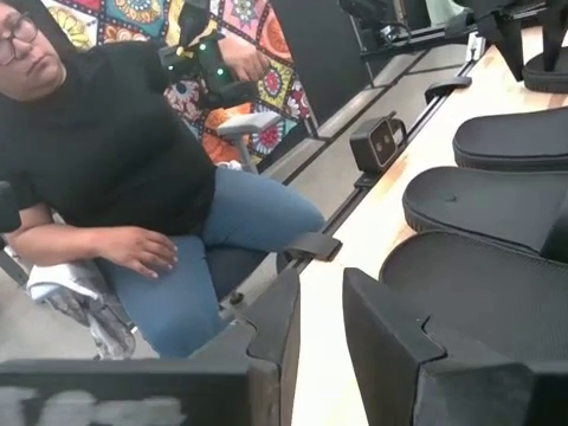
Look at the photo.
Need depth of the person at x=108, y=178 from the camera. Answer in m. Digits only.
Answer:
0.63
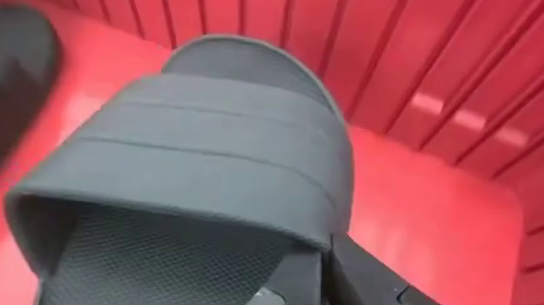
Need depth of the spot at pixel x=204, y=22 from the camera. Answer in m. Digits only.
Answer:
0.31
